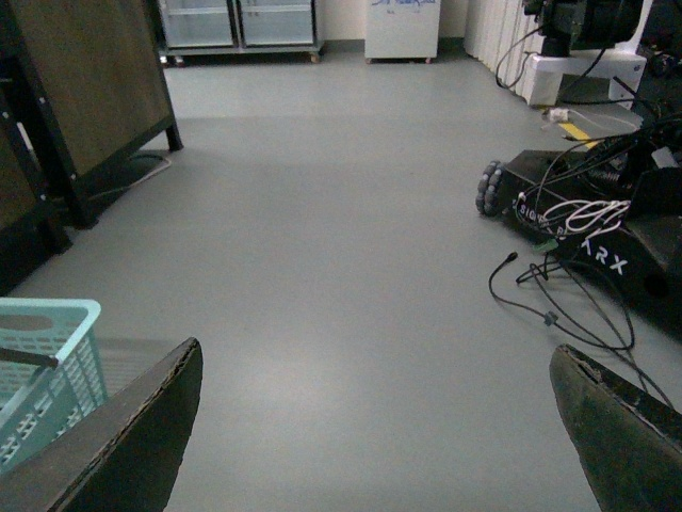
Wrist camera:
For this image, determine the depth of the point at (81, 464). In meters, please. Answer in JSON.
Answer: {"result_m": 0.062}
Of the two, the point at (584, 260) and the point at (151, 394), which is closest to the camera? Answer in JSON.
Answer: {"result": "point at (151, 394)"}
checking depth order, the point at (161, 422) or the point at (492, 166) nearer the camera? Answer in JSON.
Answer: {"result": "point at (161, 422)"}
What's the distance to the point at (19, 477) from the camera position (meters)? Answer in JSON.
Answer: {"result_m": 0.060}
